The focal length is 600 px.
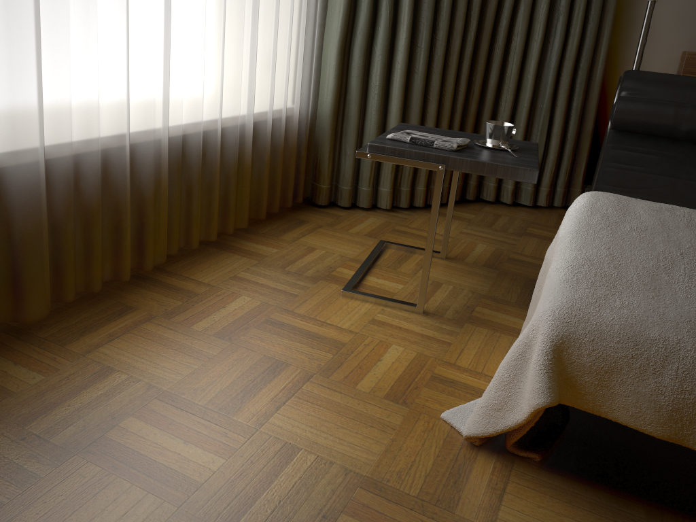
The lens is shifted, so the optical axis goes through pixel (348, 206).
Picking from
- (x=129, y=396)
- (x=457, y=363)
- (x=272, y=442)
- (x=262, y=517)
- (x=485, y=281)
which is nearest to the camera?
(x=262, y=517)

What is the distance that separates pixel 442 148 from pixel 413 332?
57 cm

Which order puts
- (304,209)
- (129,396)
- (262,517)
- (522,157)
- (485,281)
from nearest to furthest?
1. (262,517)
2. (129,396)
3. (522,157)
4. (485,281)
5. (304,209)

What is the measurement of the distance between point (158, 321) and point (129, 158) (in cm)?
48

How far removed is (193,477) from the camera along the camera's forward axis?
116 cm

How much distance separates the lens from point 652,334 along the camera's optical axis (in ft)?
3.77

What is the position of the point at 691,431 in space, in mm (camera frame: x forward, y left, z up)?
(1102, -631, -413)

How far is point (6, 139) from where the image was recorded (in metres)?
1.43

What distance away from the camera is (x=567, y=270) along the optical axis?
130 centimetres

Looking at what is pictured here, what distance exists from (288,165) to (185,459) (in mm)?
1613

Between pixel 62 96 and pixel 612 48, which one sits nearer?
pixel 62 96

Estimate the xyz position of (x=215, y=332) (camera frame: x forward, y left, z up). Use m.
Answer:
(1.69, 0.37, -0.35)

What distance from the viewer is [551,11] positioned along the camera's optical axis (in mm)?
3012

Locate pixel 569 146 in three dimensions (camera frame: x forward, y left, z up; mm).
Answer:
(3197, -1182, 322)

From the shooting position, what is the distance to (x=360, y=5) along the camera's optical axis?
2632mm

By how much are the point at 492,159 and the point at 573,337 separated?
0.74 metres

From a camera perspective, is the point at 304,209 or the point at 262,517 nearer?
the point at 262,517

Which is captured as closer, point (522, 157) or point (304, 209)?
point (522, 157)

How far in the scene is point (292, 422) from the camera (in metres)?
1.35

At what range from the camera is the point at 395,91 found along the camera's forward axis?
109 inches

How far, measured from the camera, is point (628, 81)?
241 centimetres

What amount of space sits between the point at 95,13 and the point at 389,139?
92cm

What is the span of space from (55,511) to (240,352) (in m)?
0.61
